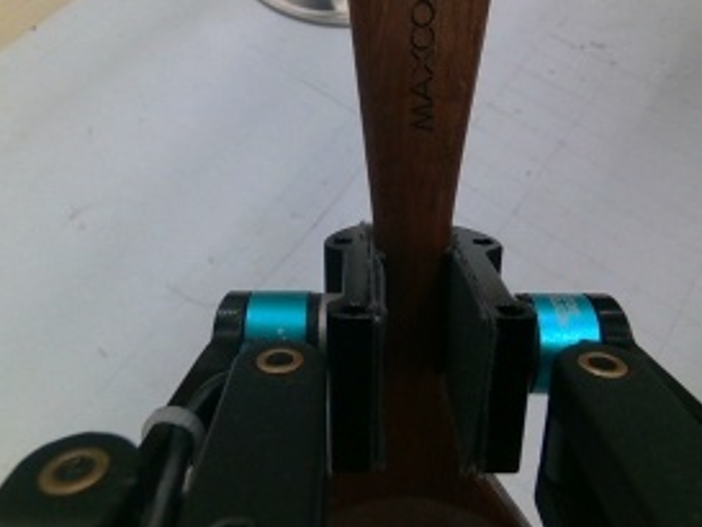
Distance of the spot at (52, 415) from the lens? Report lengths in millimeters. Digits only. 244
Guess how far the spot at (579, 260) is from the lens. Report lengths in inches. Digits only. 11.3
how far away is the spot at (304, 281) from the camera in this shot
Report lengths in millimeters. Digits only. 276
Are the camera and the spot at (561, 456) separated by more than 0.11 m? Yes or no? No.
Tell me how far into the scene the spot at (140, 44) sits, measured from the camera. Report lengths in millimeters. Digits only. 347
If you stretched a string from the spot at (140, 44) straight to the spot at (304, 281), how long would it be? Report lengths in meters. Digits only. 0.197
